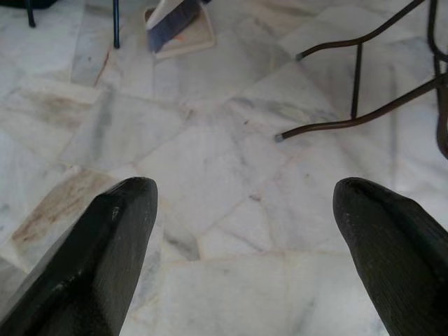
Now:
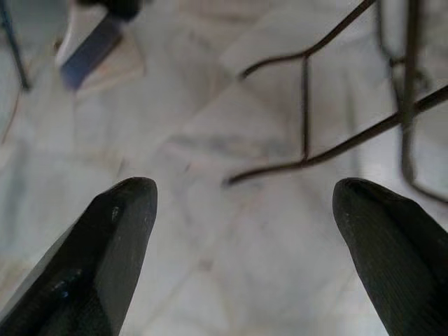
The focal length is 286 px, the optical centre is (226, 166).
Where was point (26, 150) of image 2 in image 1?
[113, 92]
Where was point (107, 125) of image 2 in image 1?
[181, 81]
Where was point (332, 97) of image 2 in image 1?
[378, 83]
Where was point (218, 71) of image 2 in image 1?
[278, 51]
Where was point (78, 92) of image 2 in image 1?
[157, 53]
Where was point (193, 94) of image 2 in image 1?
[255, 67]
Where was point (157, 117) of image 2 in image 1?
[223, 81]
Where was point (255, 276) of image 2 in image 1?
[297, 213]
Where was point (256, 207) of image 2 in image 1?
[302, 161]
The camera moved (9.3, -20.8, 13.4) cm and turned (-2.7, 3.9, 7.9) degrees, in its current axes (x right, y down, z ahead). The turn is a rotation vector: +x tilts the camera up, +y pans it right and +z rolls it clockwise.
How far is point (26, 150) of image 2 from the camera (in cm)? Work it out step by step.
In image 1: (113, 92)
Lens distortion: small
Corrected for the turn = (113, 92) rotated by (2.7, -3.9, -7.9) degrees = (78, 93)
Shift in y = 93 - 150 = -57 px
Pixels from centre = 93 - 166 = -73 px
Depth = (focal length * move down - pixels from centre * move ahead) / shift = (286 * (-20.8) - (-73) * 13.4) / (-57) = (-5948.8 - (-978.2)) / (-57) = -4970.6 / (-57) = 87.2 cm
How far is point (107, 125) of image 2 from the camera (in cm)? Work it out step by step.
In image 1: (181, 81)
Lens distortion: small
Corrected for the turn = (181, 81) rotated by (2.7, -3.9, -7.9) degrees = (147, 73)
Shift in y = 73 - 125 = -52 px
Pixels from centre = 73 - 166 = -93 px
Depth = (focal length * move down - pixels from centre * move ahead) / shift = (286 * (-20.8) - (-93) * 13.4) / (-52) = (-5948.8 - (-1246.2)) / (-52) = -4702.6 / (-52) = 90.4 cm
